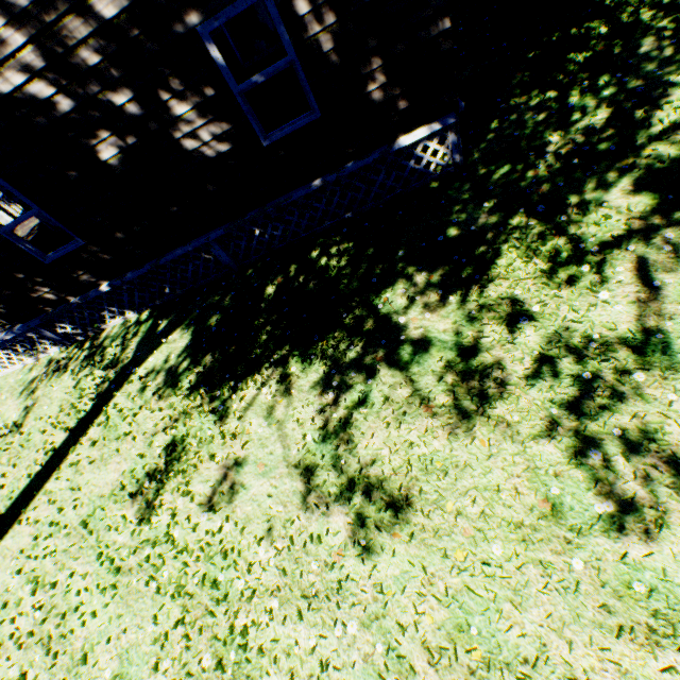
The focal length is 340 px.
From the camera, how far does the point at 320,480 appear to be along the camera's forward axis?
4309 mm

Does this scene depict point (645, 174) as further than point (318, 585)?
Yes

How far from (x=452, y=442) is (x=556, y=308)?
216 centimetres

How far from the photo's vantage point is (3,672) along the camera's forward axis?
15.2 feet

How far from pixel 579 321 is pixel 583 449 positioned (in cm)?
151

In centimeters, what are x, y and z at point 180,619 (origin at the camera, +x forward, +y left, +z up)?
(407, 191, -335)

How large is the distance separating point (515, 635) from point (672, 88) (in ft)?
26.2

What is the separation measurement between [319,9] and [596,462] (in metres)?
6.23

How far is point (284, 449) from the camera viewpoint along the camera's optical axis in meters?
4.74

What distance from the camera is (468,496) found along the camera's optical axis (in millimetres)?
3596

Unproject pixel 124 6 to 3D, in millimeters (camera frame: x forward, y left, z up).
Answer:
(4141, 2620, 4057)

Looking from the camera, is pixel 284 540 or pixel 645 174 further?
pixel 645 174

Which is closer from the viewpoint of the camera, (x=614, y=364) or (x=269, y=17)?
(x=614, y=364)

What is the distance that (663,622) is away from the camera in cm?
265

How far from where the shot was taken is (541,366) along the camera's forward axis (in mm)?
3924

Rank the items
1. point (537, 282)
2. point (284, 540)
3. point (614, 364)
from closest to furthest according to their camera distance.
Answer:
point (614, 364) → point (284, 540) → point (537, 282)

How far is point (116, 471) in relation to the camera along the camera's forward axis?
19.0ft

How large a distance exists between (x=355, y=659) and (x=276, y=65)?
716 centimetres

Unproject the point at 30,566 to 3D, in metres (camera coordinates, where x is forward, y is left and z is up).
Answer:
(5.41, 4.93, -3.61)

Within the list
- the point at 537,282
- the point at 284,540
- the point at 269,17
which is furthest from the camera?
the point at 269,17

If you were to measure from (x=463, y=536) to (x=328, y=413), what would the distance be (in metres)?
2.17

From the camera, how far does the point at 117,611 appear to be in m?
4.45

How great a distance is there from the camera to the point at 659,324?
12.3 feet
